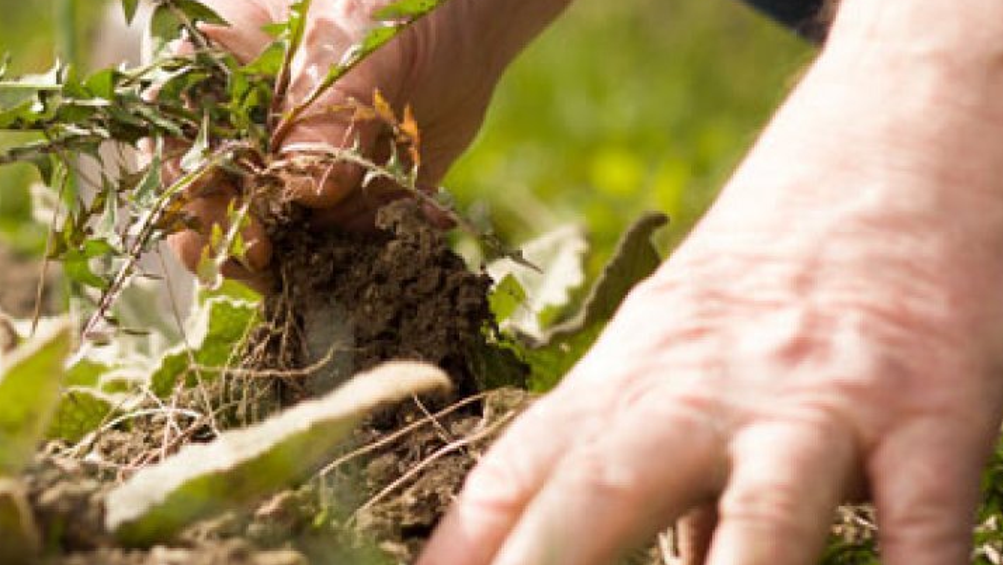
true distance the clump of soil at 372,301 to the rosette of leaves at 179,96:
81 mm.
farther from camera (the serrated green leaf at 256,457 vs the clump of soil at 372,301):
The clump of soil.
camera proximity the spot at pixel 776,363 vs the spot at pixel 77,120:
The spot at pixel 776,363.
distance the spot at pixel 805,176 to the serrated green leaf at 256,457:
156 mm.
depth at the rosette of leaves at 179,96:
787 mm.
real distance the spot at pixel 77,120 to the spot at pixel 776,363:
212 mm.
